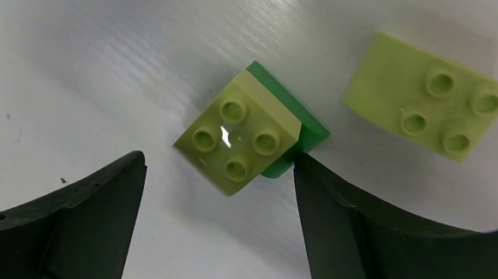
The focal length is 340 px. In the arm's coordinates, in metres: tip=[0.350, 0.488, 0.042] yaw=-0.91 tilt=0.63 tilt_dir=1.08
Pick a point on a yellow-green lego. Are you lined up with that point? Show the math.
Yellow-green lego: pixel (418, 95)
Going straight down, the gripper lands at: (218, 159)
Offset right in the image: about 0.076 m
Offset up in the image: about 0.034 m
Image right, in the arm's axes = (cos(yaw), sin(yaw)) = (cos(-0.91), sin(-0.91)) = (0.614, -0.790)
Image up, in the arm's axes = (-sin(yaw), cos(yaw)) = (0.790, 0.614)
Move = offset right * image right + offset up * image up = 0.076 * (0.614, -0.790) + 0.034 * (0.790, 0.614) = (0.074, -0.039) m
Goal = tip + move = (0.350, 0.488) + (0.074, -0.039) = (0.424, 0.449) m
Length of the move = sqrt(0.074^2 + (-0.039)^2) = 0.084 m
Lined up (within 0.02 m)? 0.084 >= 0.02, so no
